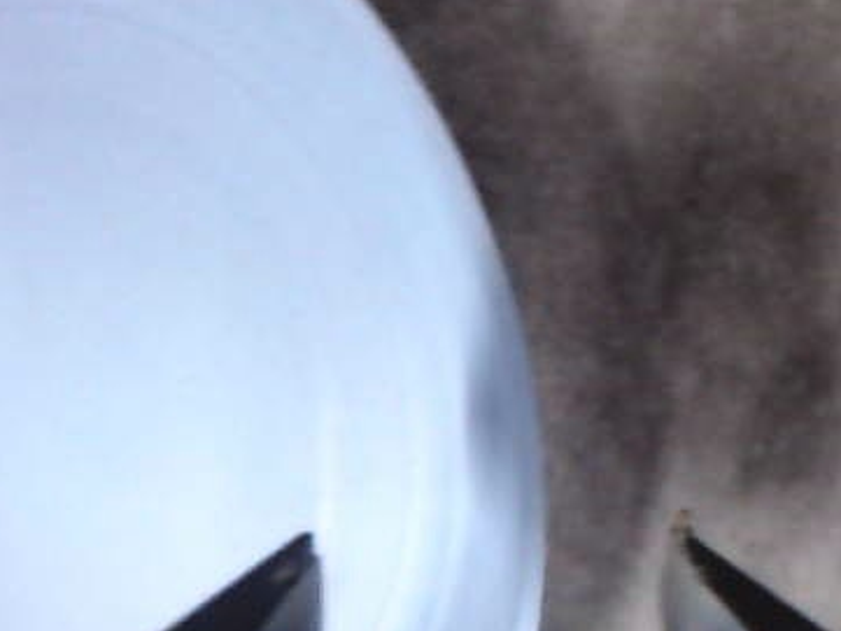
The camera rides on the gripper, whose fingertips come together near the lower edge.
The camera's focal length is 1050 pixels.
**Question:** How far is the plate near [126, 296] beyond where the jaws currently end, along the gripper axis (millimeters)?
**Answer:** 60mm.

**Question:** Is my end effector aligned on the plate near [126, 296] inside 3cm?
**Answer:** No.

